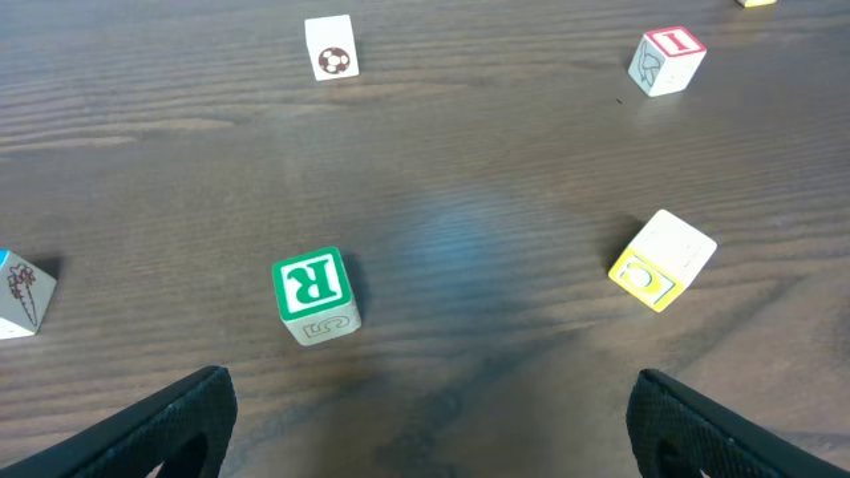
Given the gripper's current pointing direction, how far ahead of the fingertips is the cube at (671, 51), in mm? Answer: 225 mm
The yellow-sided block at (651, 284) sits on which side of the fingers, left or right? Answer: right
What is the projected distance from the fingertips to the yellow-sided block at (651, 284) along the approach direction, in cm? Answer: 9.8 cm
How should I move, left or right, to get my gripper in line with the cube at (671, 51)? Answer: right
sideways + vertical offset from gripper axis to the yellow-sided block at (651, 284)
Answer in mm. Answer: right 104 mm / down 34 mm
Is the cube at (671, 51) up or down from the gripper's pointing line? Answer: up
